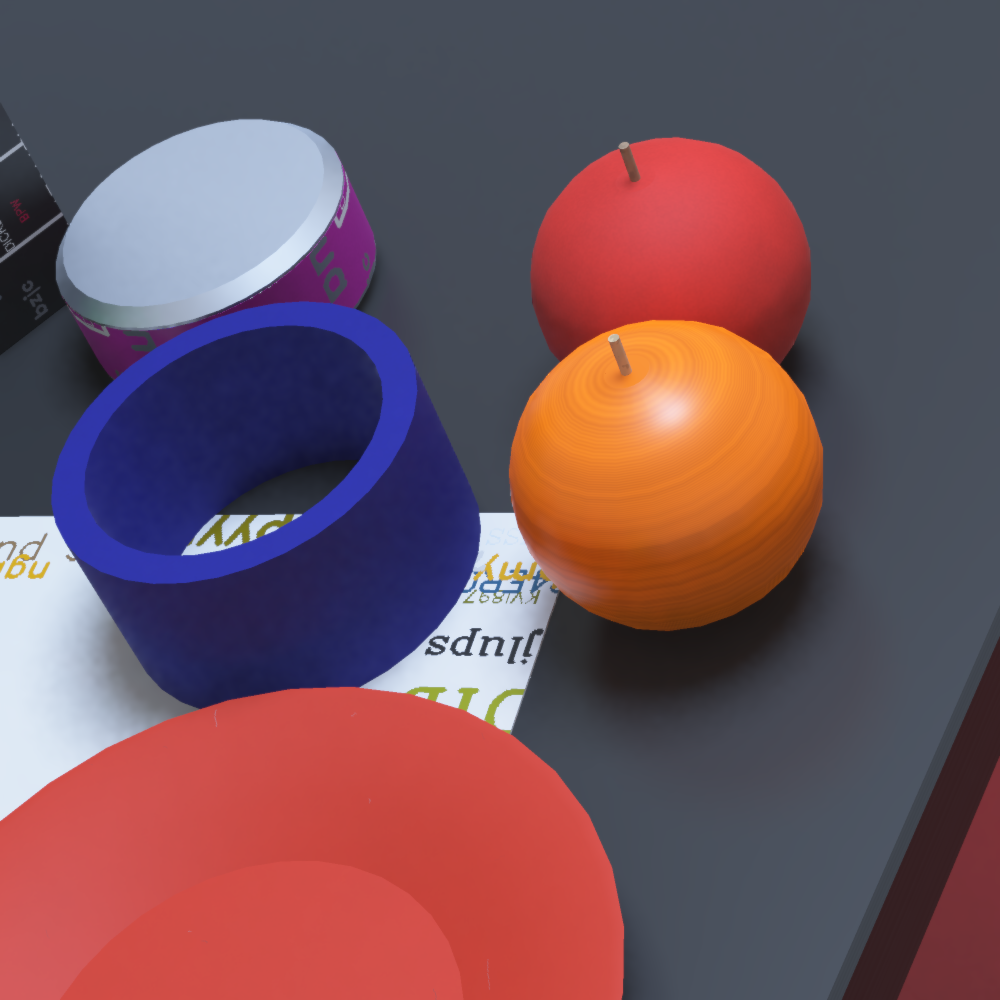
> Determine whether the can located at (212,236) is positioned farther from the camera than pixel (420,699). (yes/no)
yes
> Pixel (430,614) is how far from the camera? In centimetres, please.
~61.8 centimeters
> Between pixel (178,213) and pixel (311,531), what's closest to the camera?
pixel (311,531)
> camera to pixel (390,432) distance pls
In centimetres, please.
~60.1 centimeters
